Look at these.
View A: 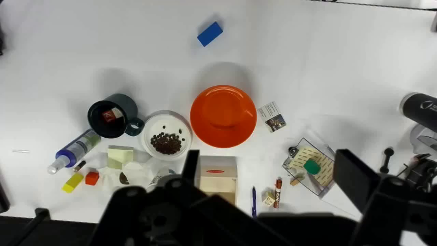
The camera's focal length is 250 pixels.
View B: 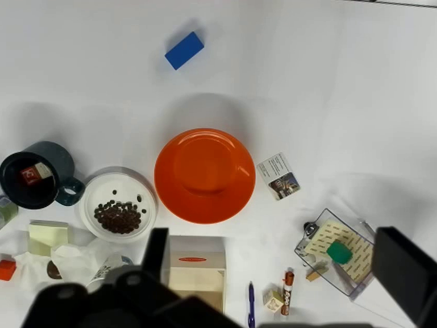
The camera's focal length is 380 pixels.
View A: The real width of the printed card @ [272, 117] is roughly 5.2 centimetres.
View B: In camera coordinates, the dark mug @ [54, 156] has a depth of 65.6 centimetres.
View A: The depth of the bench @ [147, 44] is 63.3 centimetres.
